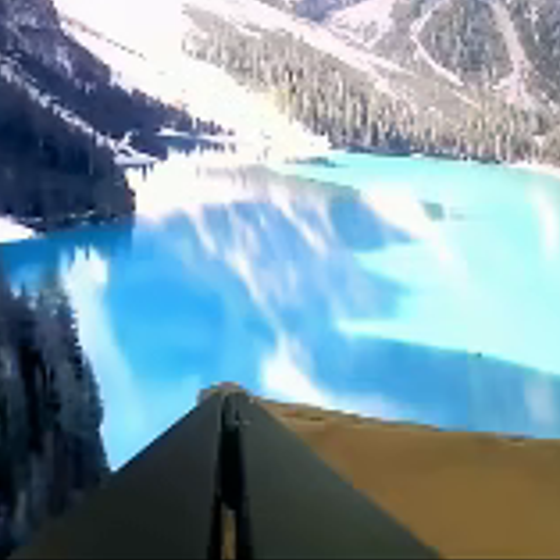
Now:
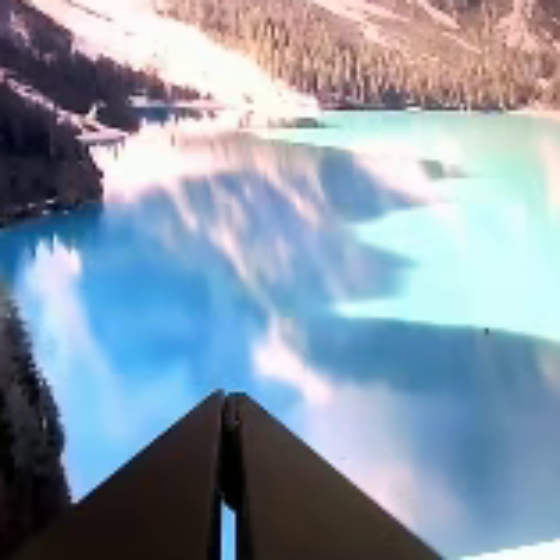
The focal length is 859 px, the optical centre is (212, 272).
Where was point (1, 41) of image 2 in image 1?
[47, 70]
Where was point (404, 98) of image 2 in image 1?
[409, 144]
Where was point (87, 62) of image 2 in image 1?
[123, 94]
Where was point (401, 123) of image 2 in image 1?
[405, 167]
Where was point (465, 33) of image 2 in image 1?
[467, 90]
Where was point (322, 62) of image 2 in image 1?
[336, 108]
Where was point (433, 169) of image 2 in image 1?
[433, 210]
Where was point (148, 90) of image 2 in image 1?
[176, 123]
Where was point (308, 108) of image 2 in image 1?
[320, 148]
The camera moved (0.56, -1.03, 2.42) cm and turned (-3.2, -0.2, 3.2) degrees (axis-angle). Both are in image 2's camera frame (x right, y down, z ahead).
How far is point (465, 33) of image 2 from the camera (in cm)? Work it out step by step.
Same point in image 1: (467, 90)
Lens distortion: small
Corrected for the turn = (467, 90) rotated by (3.2, 0.2, -3.2) degrees = (462, 25)
Disparity in y = 25 - 33 = -8 px, too small to triangulate
Depth by eye ~ 35.8 cm
